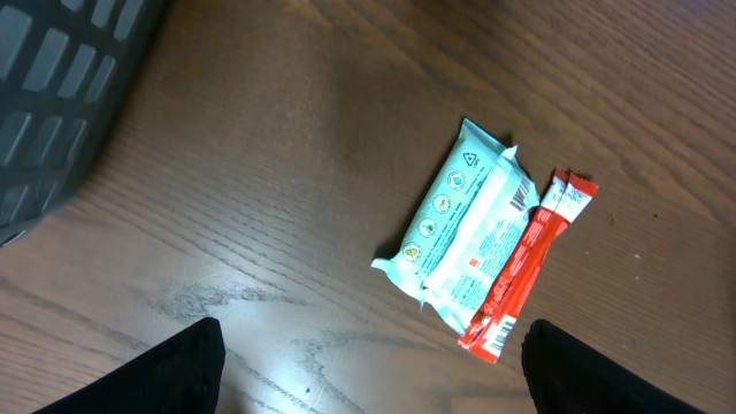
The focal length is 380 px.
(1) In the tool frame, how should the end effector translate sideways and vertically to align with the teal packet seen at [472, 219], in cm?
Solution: 6.9 centimetres right and 4.6 centimetres down.
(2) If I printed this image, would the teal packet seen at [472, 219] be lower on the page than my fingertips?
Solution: No.
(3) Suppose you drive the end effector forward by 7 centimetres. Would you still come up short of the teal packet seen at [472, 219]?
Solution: Yes.
